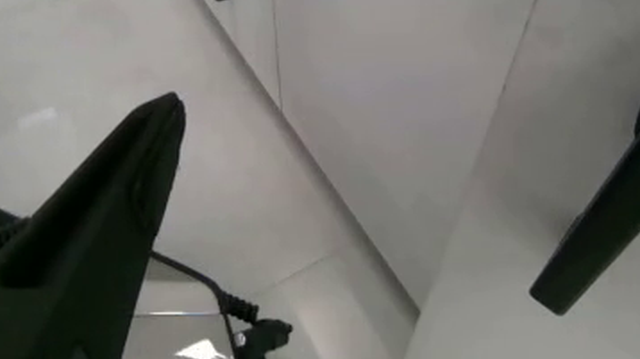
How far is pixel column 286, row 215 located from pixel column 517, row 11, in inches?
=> 22.7 inches.
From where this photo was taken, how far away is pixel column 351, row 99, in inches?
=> 22.5 inches.
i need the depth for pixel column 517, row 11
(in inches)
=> 11.6 inches.
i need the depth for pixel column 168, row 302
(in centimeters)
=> 52.1 centimeters.
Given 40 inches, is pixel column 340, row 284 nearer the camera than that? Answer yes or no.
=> Yes.
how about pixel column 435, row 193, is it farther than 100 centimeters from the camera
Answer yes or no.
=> No.
